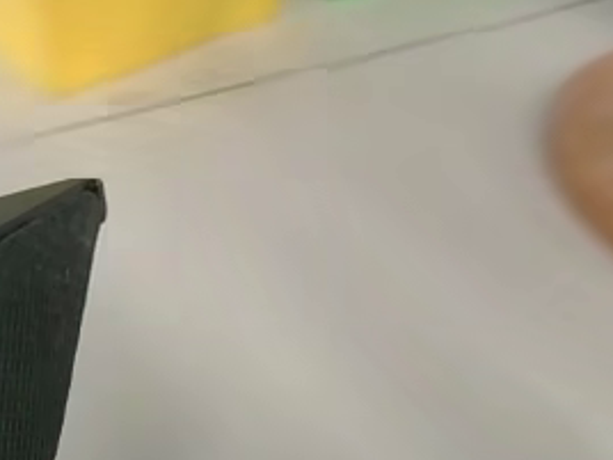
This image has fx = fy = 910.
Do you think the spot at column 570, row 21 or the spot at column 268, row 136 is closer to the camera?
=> The spot at column 268, row 136
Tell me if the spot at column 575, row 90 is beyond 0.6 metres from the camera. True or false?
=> False
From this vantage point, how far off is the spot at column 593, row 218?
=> 0.247 metres
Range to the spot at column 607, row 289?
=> 0.229 metres
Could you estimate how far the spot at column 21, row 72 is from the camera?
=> 0.301 metres
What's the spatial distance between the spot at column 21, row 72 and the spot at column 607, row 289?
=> 0.198 metres
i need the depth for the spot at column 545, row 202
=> 0.256 metres
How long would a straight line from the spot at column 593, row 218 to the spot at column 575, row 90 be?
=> 0.052 metres
